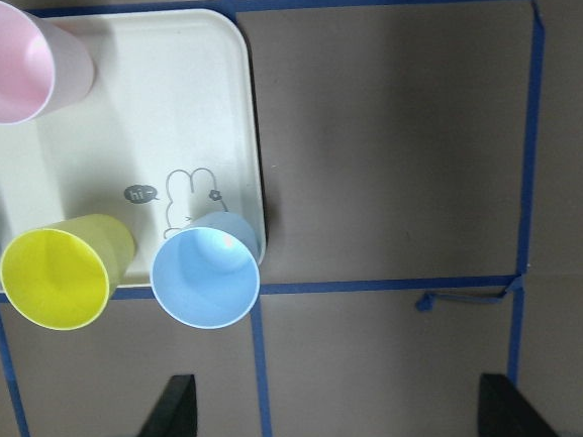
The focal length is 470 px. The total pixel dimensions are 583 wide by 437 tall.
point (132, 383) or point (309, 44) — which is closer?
point (309, 44)

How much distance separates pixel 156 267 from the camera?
333 millimetres

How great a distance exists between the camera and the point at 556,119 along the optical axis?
0.38 meters

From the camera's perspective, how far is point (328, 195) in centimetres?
40.0

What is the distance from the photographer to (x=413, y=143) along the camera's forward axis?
385 millimetres

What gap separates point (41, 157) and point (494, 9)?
383mm

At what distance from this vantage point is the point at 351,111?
0.38 metres

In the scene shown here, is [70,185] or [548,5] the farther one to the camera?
[70,185]

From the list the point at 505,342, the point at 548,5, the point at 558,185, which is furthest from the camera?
the point at 505,342

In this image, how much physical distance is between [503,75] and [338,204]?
0.550 feet

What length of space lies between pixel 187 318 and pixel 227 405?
0.517 ft

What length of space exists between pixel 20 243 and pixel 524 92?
0.40 metres

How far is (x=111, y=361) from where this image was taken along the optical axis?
0.45 metres

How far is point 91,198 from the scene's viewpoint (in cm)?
40.4

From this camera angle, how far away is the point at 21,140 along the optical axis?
39.2 cm

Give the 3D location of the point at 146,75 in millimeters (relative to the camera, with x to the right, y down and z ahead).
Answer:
(-116, -114, 376)

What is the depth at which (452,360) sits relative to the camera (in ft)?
1.44

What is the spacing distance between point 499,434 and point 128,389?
1.324ft

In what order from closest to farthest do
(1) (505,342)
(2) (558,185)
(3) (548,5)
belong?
1. (3) (548,5)
2. (2) (558,185)
3. (1) (505,342)

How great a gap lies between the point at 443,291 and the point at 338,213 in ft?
0.39

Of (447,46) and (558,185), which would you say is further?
(558,185)

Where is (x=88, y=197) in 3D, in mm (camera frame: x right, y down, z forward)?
(-173, -18, 404)

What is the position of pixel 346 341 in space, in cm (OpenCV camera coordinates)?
(5.1, 11.5, 43.7)
